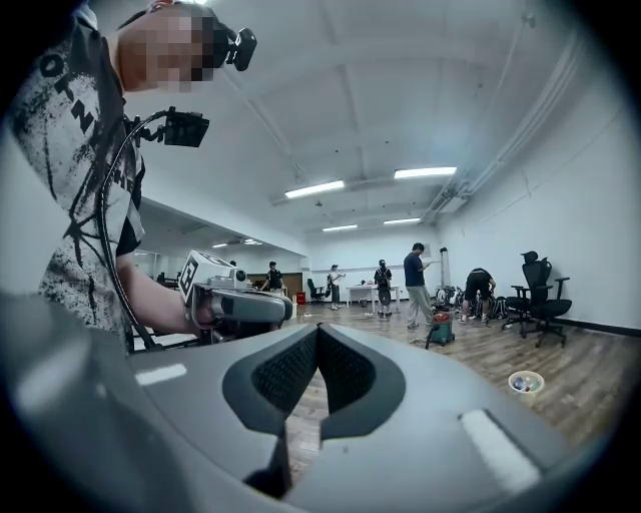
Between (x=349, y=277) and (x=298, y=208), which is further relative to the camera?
(x=349, y=277)

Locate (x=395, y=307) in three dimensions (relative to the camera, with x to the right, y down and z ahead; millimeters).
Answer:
(2381, 1793, 4459)

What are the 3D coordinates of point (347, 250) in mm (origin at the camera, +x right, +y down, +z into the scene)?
(987, -30, 5789)

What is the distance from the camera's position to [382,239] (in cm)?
550.4

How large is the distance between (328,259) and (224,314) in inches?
228.01

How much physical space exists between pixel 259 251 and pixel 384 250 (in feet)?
15.655

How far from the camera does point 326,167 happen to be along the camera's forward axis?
3213 millimetres

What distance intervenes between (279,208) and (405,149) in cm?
375.9

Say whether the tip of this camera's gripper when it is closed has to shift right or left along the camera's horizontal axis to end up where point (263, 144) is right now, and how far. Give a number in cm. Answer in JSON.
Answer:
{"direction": "left", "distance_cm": 108.6}

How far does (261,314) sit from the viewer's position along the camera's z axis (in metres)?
0.147

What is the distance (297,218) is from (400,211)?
3614mm

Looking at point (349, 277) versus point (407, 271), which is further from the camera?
point (349, 277)

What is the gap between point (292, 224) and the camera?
17.650ft

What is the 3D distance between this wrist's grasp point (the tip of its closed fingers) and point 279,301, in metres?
0.060

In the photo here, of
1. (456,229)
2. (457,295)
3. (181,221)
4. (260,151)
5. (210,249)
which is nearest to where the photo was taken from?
(260,151)

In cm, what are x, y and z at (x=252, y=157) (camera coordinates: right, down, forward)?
(-141.3, -193.7, 267.2)

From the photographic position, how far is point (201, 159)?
2.306 meters

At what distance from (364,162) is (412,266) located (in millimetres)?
2447

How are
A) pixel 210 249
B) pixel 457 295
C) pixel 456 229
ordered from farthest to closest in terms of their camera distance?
pixel 210 249
pixel 456 229
pixel 457 295

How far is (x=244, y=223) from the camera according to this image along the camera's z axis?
3.429m

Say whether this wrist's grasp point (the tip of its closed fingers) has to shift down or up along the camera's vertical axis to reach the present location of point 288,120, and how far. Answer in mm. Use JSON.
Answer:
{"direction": "up", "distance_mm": 2249}

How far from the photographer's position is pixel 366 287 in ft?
16.451

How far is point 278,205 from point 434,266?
5.809m

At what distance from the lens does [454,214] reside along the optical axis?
3785mm

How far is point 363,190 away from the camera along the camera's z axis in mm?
3748

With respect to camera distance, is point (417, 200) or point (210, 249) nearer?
point (417, 200)

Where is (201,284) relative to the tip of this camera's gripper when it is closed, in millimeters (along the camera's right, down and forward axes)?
(-154, -9, 64)
